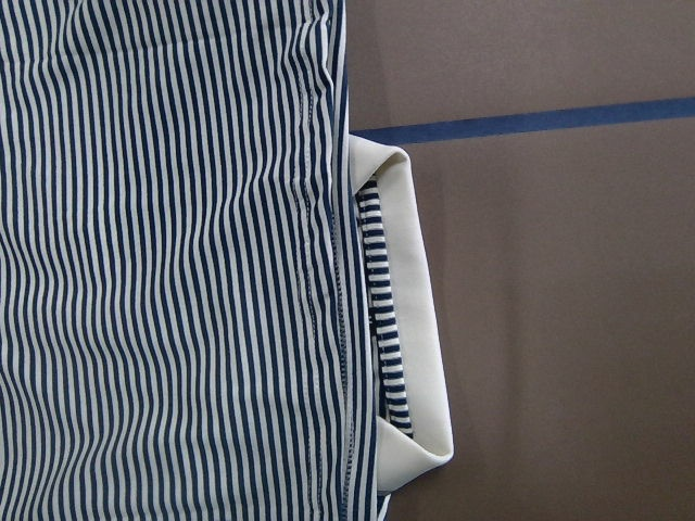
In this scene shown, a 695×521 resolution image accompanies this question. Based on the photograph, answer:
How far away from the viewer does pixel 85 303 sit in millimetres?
279

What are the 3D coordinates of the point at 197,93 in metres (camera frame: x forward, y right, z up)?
(0.274, -0.083, 0.090)

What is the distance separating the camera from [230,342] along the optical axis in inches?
10.43

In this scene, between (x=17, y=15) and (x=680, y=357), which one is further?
(x=17, y=15)

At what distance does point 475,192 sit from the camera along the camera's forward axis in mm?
262

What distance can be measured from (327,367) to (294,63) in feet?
0.524

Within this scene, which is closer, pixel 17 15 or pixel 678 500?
pixel 678 500

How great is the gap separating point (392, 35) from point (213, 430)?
0.231 metres

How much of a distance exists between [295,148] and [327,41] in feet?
0.185

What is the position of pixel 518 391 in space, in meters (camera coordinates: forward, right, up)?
(0.257, 0.087, -0.068)

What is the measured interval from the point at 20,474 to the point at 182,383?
0.360 ft

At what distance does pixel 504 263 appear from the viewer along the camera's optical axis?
259mm

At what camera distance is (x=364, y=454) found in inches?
9.93

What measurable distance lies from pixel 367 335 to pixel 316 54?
0.145 metres

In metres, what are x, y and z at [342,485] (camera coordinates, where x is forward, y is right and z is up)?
(0.254, -0.003, -0.115)

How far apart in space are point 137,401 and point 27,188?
0.441 feet

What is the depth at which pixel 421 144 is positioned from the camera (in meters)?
0.266

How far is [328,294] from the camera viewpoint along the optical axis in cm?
26.1

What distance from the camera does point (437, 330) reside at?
25.8 cm

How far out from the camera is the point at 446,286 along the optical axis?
0.860ft
